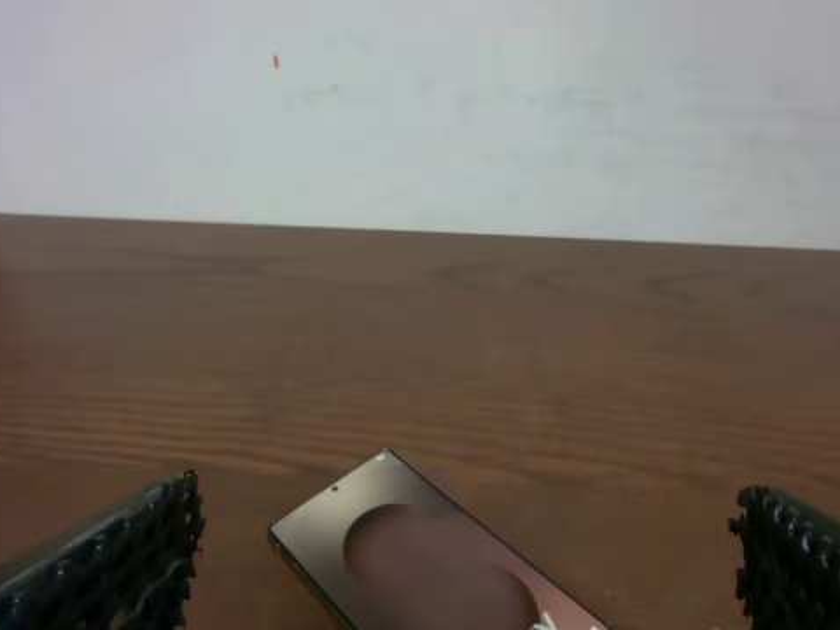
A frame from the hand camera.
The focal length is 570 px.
1. whats the distance to the phone from the gripper fingers
(in cm) A rough figure will do. Format: JSON
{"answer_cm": 19}
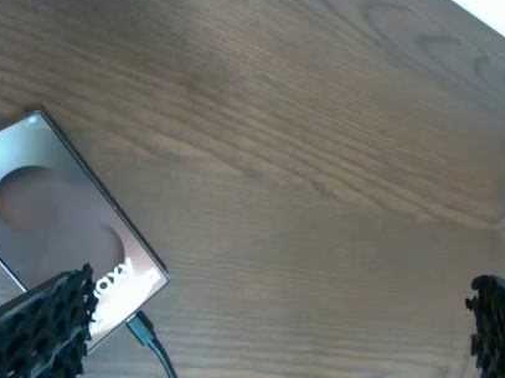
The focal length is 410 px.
2. whats the distance to the phone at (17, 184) from the gripper fingers
(in cm) A rough figure will do. Format: JSON
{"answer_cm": 26}
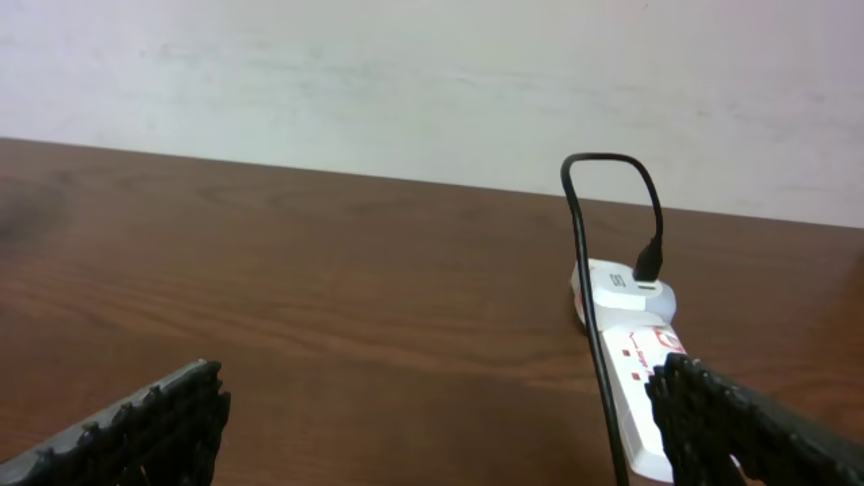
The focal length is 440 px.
3. whats the distance to the white adapter from the gripper fingers
(in cm) A rough figure will do. Format: JSON
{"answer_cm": 27}
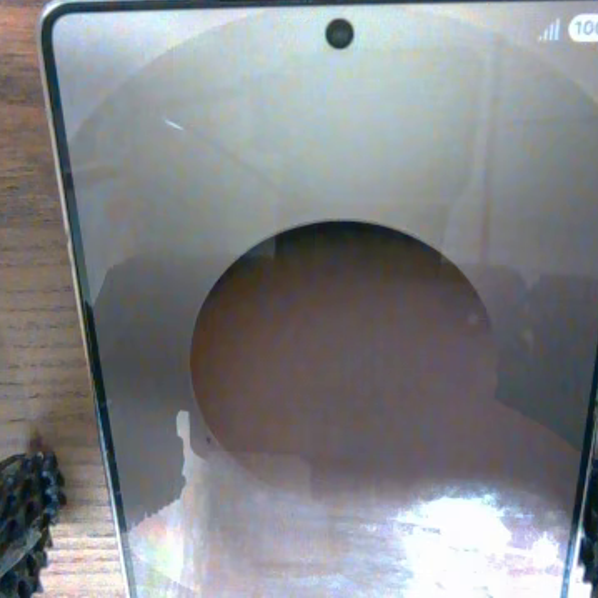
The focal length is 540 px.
4. whats the distance to the phone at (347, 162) from the gripper fingers
(in cm) A rough figure will do. Format: JSON
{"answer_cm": 6}
